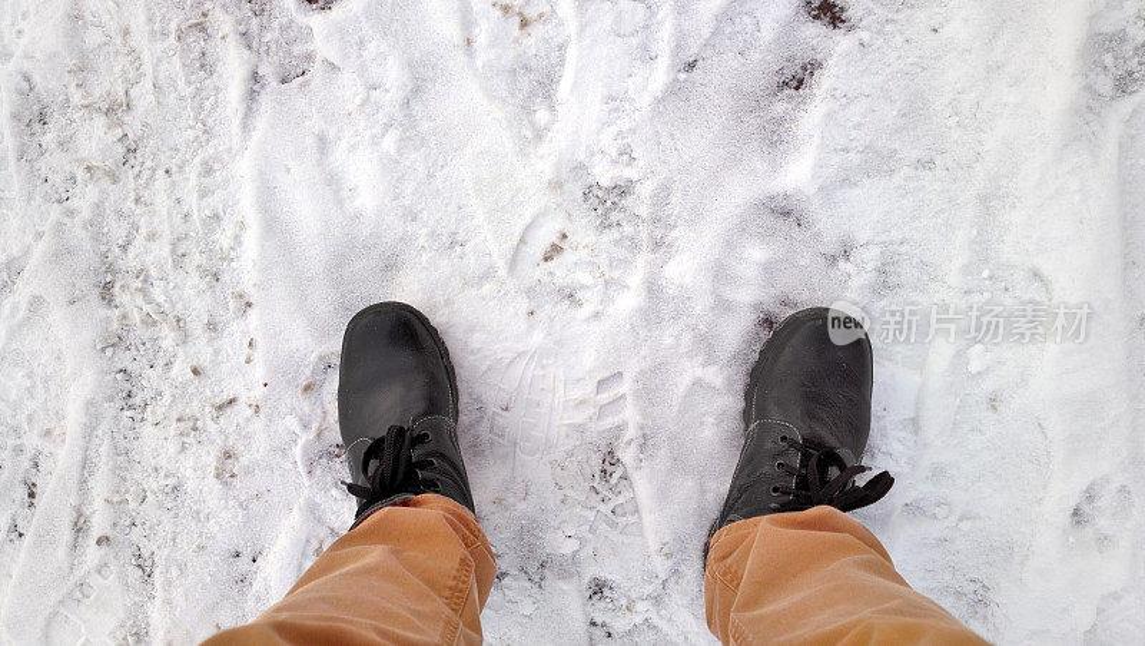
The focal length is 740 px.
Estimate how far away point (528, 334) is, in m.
0.66
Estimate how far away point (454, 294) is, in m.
0.67
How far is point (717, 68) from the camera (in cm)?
65.2
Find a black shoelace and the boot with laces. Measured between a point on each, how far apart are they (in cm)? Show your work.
Black shoelace: at (826, 480), depth ≈ 61.8 cm
Boot with laces: at (806, 423), depth ≈ 65.3 cm
Difference in the image plane ≈ 4.3 cm
Depth difference = 65.3 − 61.8 = 3.5 cm
Total distance = √(difference in the image plane² + depth difference²) = √(4.3² + 3.5²) = 5.5 cm
